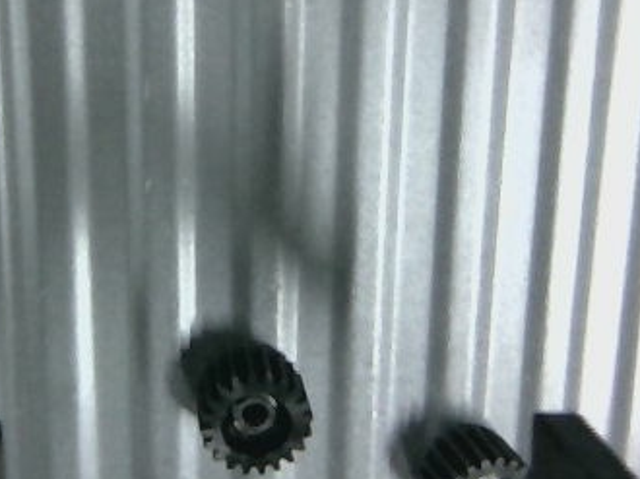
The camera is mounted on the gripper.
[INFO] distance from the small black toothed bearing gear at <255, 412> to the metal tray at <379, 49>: 7.6 centimeters
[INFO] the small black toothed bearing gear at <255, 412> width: 2.1 centimeters
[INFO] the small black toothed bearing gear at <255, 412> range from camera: 18.1 centimeters
